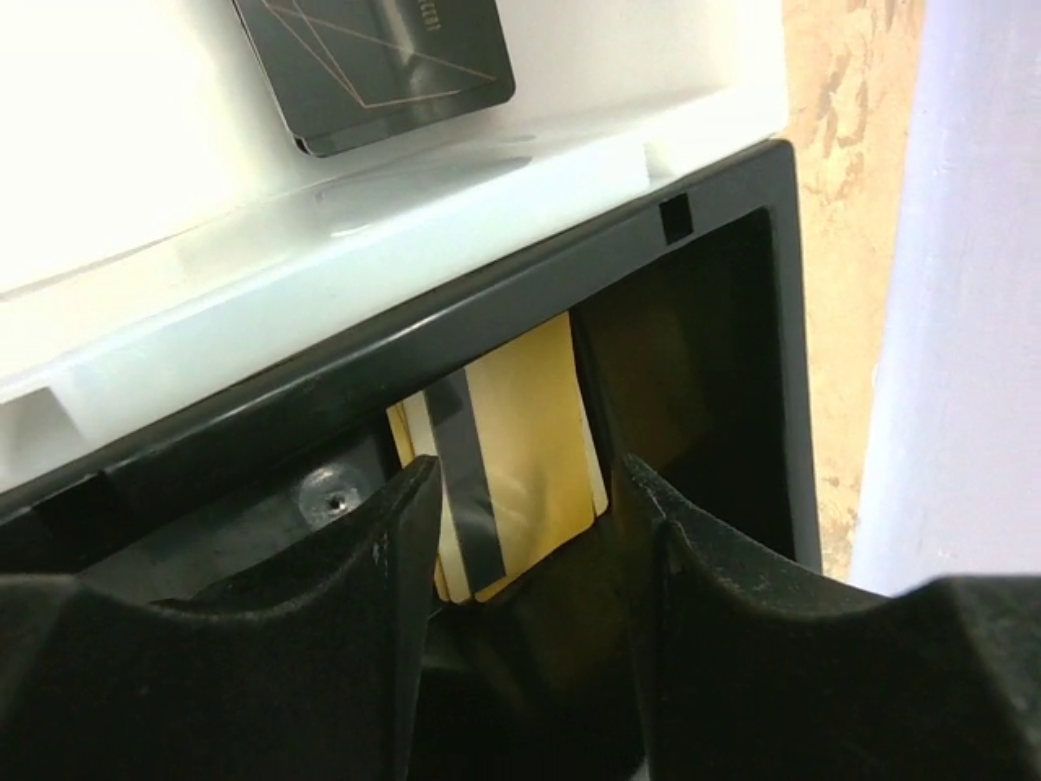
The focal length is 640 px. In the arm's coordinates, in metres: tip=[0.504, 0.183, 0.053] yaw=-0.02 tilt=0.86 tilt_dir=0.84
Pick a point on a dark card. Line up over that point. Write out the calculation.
Dark card: at (363, 72)
Going straight down, the gripper lands at: (461, 434)
Offset right in the image ~ -0.022 m
Offset up in the image ~ 0.086 m
Image right, in the arm's axes = (cos(yaw), sin(yaw)) = (cos(-0.02), sin(-0.02)) = (1.000, -0.020)
Image up, in the arm's axes = (-sin(yaw), cos(yaw)) = (0.020, 1.000)
Move = offset right * image right + offset up * image up = -0.022 * (1.000, -0.020) + 0.086 * (0.020, 1.000) = (-0.020, 0.086) m
New position = tip + move = (0.504, 0.183) + (-0.020, 0.086) = (0.484, 0.269) m
Length of the move = sqrt((-0.020)**2 + 0.086**2) = 0.088 m
Lined up to begin with (within 0.02 m)? 0.088 >= 0.02, so no
